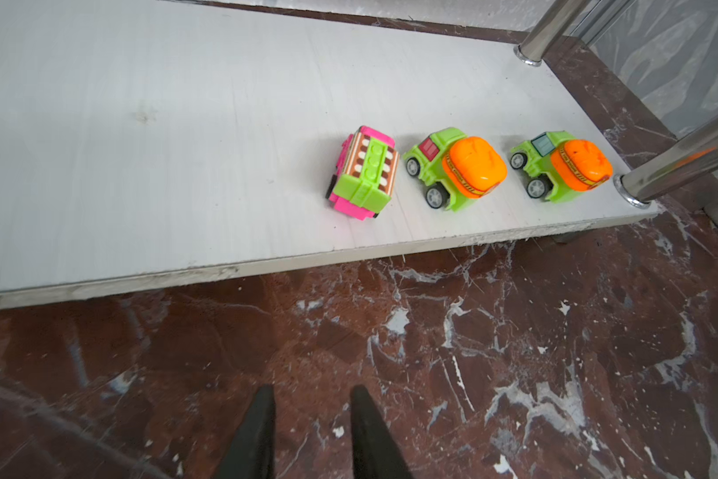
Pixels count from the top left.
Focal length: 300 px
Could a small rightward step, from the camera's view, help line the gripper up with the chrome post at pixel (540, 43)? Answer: yes
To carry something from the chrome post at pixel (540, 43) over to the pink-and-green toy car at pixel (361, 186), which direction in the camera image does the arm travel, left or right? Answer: left
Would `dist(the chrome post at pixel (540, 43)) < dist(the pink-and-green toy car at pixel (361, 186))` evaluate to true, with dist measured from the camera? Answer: no
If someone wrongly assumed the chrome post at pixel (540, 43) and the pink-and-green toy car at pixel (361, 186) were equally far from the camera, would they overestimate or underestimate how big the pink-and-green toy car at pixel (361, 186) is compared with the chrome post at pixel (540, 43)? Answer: overestimate
